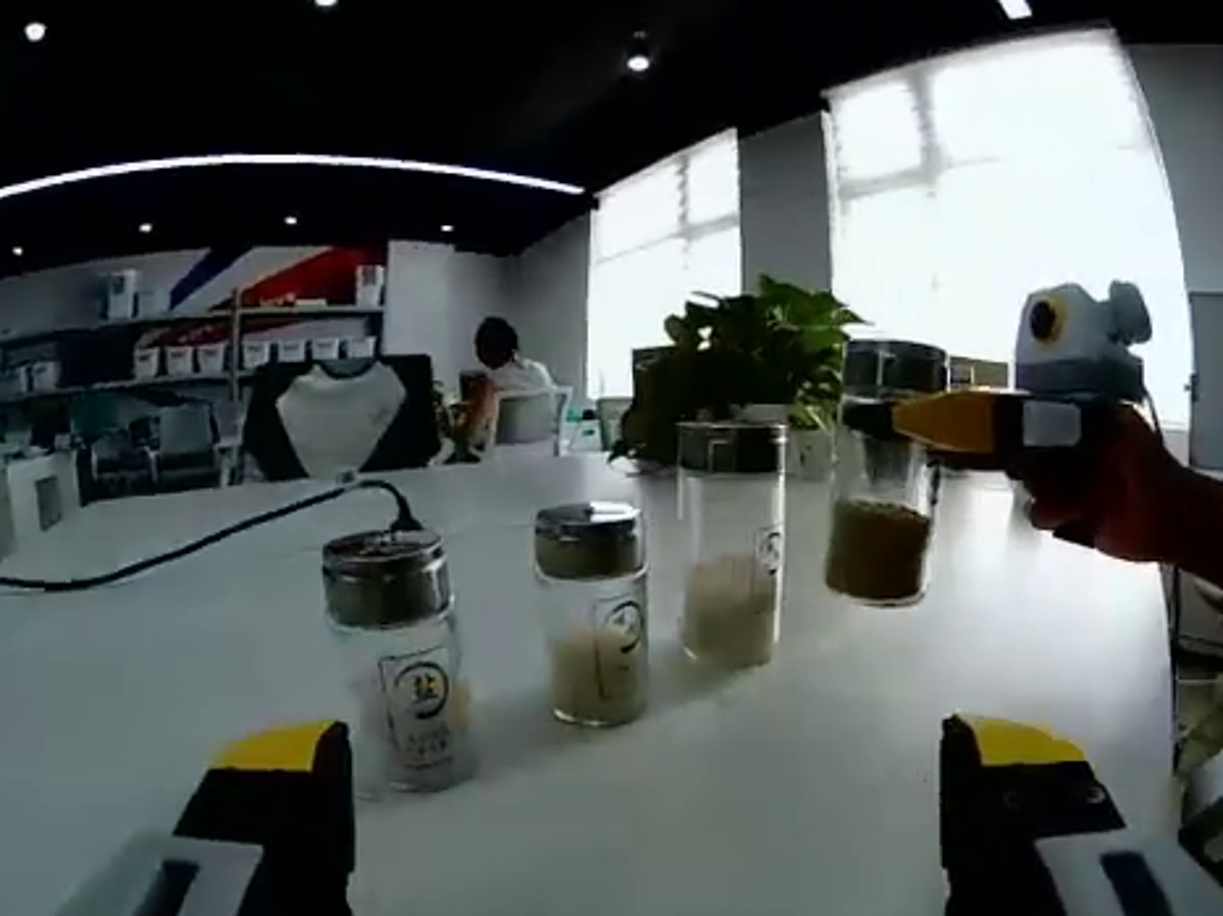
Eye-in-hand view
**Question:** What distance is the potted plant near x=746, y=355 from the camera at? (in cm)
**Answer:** Roughly 91.4 centimeters from the viewpoint.

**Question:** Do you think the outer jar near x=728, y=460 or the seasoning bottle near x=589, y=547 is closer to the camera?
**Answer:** The seasoning bottle, I think.

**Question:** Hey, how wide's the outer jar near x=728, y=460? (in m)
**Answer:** Probably around 0.046 meters.

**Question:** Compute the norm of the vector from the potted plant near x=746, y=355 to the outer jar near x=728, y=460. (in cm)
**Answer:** Around 70.3 centimeters.

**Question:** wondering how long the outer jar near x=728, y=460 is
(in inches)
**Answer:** My estimate is 4.7 inches.

